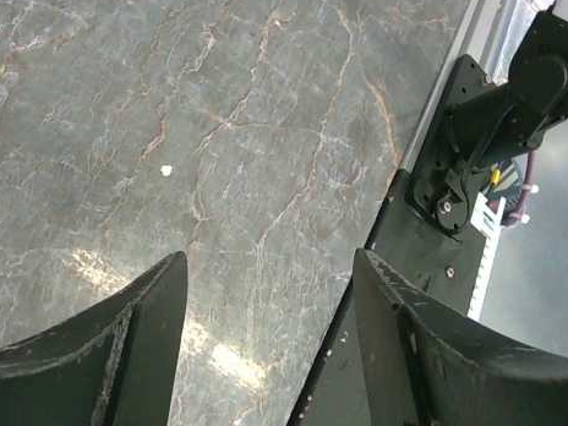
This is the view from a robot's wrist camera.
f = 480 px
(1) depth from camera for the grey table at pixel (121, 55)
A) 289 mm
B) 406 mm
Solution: A
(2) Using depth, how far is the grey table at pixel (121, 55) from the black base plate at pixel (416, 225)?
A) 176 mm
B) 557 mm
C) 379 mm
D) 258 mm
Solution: D
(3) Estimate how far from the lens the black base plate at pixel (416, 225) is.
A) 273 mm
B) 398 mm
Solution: B
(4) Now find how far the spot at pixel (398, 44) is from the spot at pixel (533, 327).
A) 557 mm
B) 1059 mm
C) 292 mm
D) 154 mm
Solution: C
